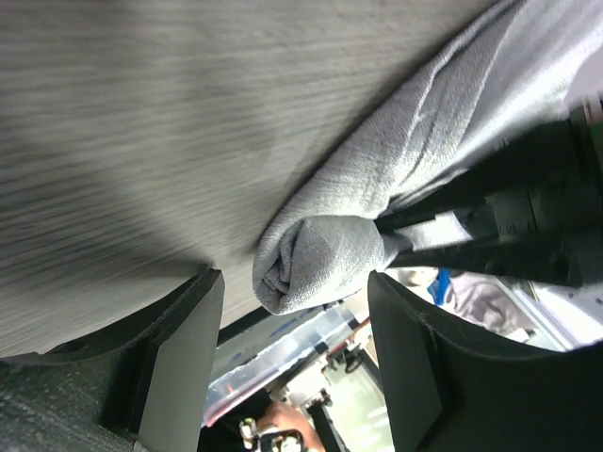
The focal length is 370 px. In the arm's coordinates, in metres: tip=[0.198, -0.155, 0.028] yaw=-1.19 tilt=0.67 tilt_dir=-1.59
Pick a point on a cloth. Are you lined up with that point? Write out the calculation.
Cloth: pixel (499, 80)
Spot straight below the gripper: (294, 273)
Gap right in the image ≈ 0.129 m
Gap up in the image ≈ 0.019 m
Image right, in the arm's axes = (cos(yaw), sin(yaw)) = (cos(-1.19), sin(-1.19)) = (0.372, -0.928)
Image up, in the arm's axes = (-sin(yaw), cos(yaw)) = (0.928, 0.372)
Move = gap right × image right + gap up × image up = 0.129 × (0.372, -0.928) + 0.019 × (0.928, 0.372) = (0.066, -0.113) m
New position = tip + move = (0.198, -0.155) + (0.066, -0.113) = (0.264, -0.268) m
Distance to move = √(0.066² + (-0.113)²) = 0.131 m
Lined up (within 0.02 m)? 0.131 ≥ 0.02, so no
